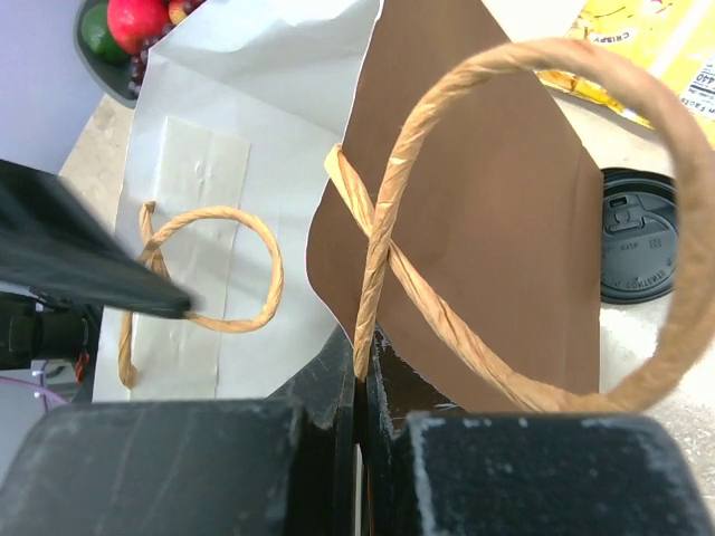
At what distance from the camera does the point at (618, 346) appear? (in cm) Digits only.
31.8

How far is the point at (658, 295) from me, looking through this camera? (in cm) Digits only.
30.3

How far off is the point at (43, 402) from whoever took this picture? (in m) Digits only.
0.616

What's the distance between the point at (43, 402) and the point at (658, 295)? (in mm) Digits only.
752

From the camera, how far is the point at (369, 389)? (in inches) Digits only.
3.5

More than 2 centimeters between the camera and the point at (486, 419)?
Yes.

